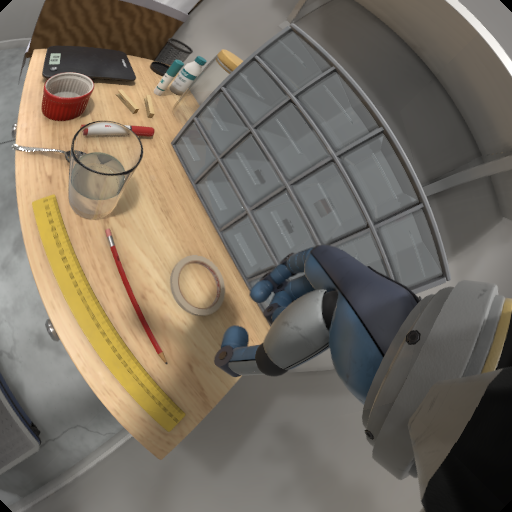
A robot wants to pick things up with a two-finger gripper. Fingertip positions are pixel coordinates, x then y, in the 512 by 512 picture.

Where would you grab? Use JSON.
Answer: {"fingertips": [[204, 298], [215, 320]]}

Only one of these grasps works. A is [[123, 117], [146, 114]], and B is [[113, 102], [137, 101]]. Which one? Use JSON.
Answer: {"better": "B", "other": "slips"}

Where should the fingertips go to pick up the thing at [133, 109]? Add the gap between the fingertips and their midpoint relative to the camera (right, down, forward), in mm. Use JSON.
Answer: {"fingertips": [[117, 105], [135, 101]], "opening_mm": 50, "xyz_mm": [-250, -296, 284]}

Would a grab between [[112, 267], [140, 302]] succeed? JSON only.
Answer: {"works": false, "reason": "slips"}

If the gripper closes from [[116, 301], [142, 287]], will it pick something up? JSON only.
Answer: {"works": true}

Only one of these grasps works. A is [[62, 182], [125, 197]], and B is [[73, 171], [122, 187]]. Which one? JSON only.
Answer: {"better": "A", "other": "too_narrow"}

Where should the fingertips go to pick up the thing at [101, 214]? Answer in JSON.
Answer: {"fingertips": [[62, 182], [126, 197]]}

